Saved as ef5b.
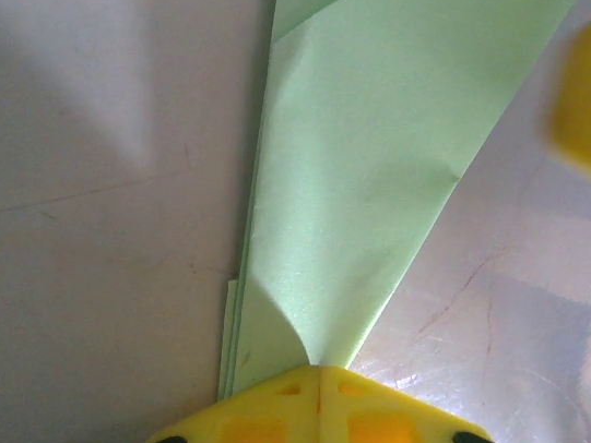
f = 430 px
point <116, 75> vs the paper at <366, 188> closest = point <116, 75>
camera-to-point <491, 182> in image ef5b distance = 120 mm
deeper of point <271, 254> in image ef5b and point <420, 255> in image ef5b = point <420, 255> in image ef5b
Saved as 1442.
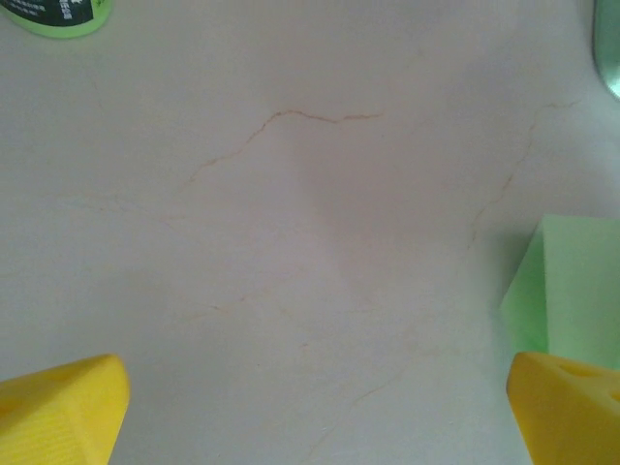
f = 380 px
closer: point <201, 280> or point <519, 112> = point <201, 280>
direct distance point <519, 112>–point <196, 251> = 275 mm
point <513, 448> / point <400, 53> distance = 279 mm
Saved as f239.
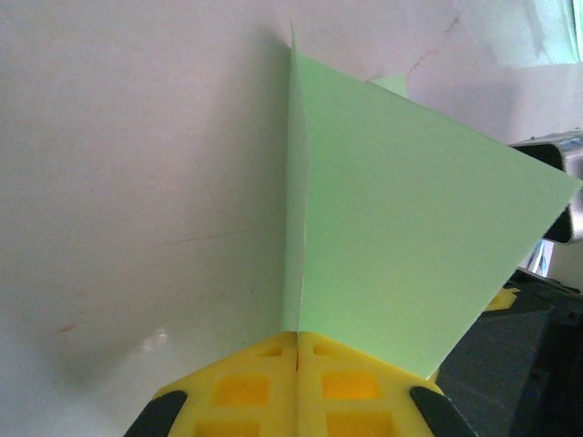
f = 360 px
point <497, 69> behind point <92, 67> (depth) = 157 mm
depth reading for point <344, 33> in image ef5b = 77 mm
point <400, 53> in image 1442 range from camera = 260 mm
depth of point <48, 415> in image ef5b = 63 mm
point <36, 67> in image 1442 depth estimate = 169 mm
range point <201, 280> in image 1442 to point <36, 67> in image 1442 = 121 mm
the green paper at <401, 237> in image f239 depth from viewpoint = 112 mm
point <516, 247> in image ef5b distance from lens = 138 mm
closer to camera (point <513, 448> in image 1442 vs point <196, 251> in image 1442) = point <196, 251> in image 1442
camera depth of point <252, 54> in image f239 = 96 mm
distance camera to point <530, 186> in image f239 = 107 mm
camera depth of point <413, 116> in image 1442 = 257 mm
